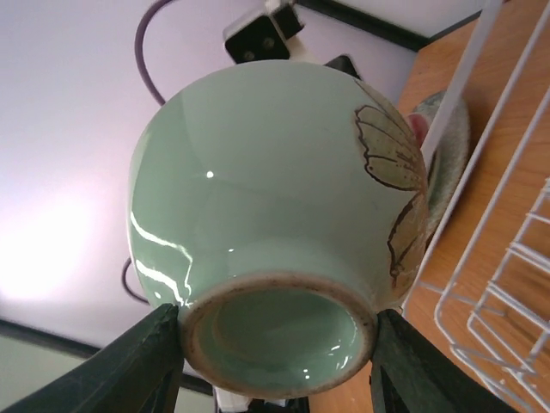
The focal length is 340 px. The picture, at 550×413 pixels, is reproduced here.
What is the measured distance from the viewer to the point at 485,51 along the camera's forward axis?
436 mm

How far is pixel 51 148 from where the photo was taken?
79.1cm

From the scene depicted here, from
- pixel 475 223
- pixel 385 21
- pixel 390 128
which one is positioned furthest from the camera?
pixel 385 21

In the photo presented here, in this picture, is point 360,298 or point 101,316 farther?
point 101,316

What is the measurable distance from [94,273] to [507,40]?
3.173 feet

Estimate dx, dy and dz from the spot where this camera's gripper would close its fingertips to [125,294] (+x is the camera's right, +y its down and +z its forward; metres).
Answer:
(-0.400, 0.208, 0.800)

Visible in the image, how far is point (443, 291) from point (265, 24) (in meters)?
0.30

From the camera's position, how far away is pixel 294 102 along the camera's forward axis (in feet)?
0.29

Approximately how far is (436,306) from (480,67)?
0.31 meters

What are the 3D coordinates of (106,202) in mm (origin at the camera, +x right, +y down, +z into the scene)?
(-417, -6, 827)

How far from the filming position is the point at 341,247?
0.08m

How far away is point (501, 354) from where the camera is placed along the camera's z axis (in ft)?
0.86

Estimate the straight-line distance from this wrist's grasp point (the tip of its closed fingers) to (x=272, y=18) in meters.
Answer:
0.23

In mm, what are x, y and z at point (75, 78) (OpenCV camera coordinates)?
(-451, -285, 751)

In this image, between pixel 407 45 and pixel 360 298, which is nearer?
pixel 360 298

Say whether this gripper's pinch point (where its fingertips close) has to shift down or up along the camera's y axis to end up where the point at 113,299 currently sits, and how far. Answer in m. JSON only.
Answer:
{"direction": "down", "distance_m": 0.223}

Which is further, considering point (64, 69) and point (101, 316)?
point (101, 316)

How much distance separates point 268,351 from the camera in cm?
9.5

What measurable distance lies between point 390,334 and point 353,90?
2.59 inches

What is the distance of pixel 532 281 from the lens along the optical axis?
0.843 feet

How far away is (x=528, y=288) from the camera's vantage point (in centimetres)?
25.8

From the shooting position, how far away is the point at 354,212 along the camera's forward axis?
8.5 cm

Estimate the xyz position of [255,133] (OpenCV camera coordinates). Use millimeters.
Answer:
(-5, -18, 86)

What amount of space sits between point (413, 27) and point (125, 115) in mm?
656

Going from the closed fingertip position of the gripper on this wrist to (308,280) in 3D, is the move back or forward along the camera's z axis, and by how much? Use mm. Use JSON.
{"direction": "back", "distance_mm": 22}

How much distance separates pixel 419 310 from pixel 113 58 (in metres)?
0.78

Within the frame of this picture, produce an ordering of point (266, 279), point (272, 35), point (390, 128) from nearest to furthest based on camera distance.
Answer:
1. point (266, 279)
2. point (390, 128)
3. point (272, 35)
